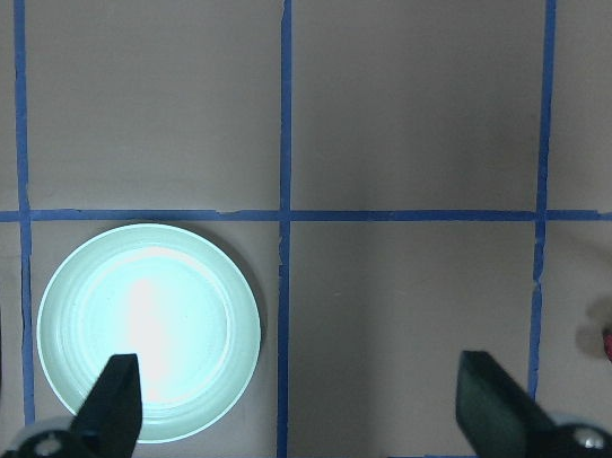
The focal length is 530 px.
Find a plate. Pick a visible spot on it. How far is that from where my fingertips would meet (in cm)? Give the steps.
Where the fingertips would meet: pixel (297, 369), depth ~ 15.9 cm
Plate: pixel (146, 289), depth ~ 48.2 cm
Forward = object depth - fingertip depth = 48.2 - 15.9 = 32.3 cm
Right of the fingertips ~ -11.5 cm
Down from the fingertips ~ 0.5 cm
Straight-line distance = sqrt(forward**2 + right**2 + down**2) = sqrt(32.3**2 + (-11.5)**2 + 0.5**2) = 34.3 cm
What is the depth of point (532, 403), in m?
0.118
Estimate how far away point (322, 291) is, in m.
0.493
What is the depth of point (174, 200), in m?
0.485
